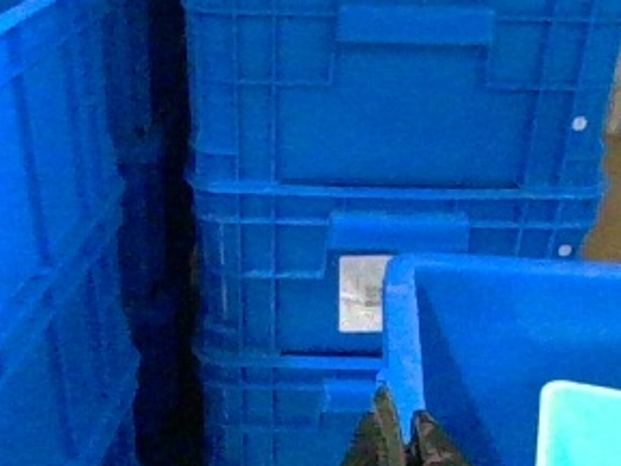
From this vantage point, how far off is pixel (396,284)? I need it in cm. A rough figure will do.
48 centimetres.

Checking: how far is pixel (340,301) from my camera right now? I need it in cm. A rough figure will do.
68 centimetres.

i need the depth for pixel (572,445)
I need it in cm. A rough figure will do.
52 centimetres.

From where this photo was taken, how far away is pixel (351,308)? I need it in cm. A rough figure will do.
69 centimetres.

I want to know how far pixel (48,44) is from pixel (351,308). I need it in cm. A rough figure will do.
31 centimetres.

